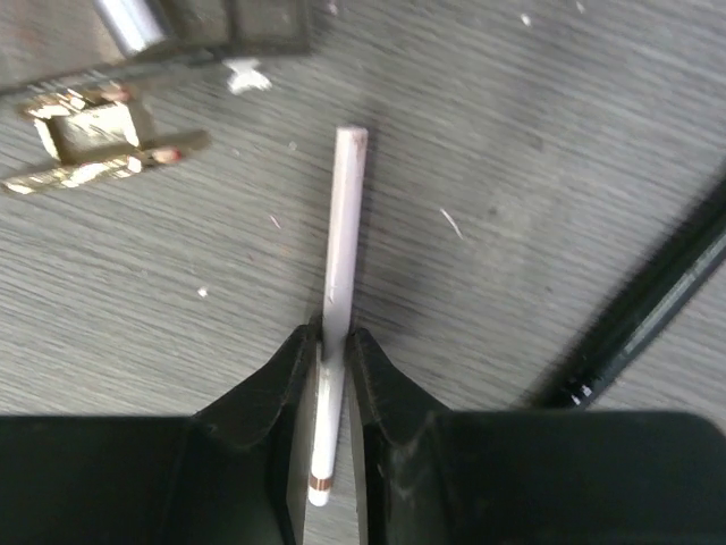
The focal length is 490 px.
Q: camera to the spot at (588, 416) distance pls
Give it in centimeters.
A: 3.5
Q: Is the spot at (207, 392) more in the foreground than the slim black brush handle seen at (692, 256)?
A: No
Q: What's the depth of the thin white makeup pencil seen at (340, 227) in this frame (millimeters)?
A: 131
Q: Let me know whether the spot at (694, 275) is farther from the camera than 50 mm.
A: Yes
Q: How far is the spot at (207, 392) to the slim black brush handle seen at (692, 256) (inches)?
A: 5.8
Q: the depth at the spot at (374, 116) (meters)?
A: 0.125
